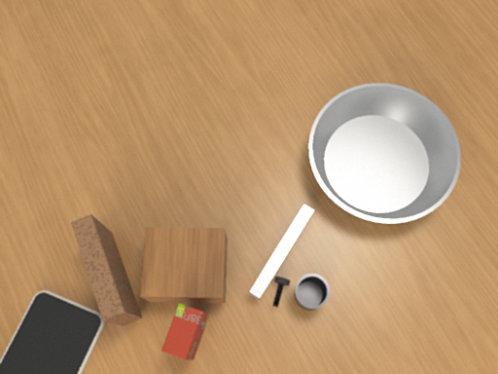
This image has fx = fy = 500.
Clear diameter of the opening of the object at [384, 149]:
14 centimeters
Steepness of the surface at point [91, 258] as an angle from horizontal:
0 degrees
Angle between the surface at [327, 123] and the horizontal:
63 degrees
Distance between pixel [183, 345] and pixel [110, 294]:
7 centimeters
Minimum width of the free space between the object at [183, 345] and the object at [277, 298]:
6 centimeters
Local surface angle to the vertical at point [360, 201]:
89 degrees
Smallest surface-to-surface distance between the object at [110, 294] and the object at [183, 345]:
4 centimeters
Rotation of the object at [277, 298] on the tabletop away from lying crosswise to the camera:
74 degrees
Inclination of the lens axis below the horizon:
71 degrees
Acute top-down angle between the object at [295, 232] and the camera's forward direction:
34 degrees
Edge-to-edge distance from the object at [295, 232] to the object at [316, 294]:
2 centimeters
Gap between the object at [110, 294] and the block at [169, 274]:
1 centimeter
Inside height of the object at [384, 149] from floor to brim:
3 centimeters
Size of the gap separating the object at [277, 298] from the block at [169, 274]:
4 centimeters
